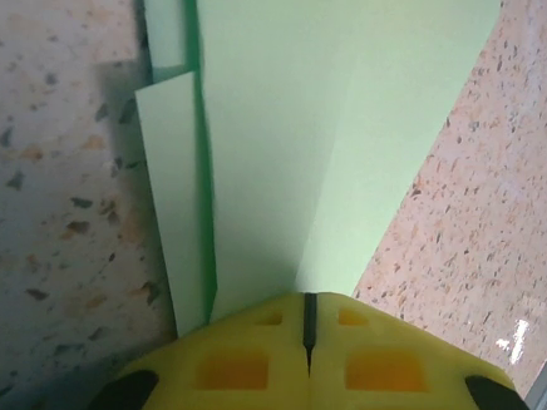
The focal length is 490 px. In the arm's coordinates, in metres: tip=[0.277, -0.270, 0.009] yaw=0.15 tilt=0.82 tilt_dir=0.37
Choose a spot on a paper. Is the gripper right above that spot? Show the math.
Paper: at (316, 65)
Going straight down, the gripper lands at: (298, 311)
Offset right in the image ≈ 0.003 m
Offset up in the image ≈ 0.048 m
Image right, in the arm's axes = (cos(yaw), sin(yaw)) = (cos(0.15), sin(0.15)) = (0.989, 0.149)
Image up, in the arm's axes = (-sin(yaw), cos(yaw)) = (-0.149, 0.989)
Move = offset right × image right + offset up × image up = 0.003 × (0.989, 0.149) + 0.048 × (-0.149, 0.989) = (-0.004, 0.048) m
Target = tip + move = (0.277, -0.270) + (-0.004, 0.048) = (0.273, -0.222) m
Distance to move = √((-0.004)² + 0.048²) = 0.048 m
Lined up (within 0.02 m)? 0.048 ≥ 0.02, so no
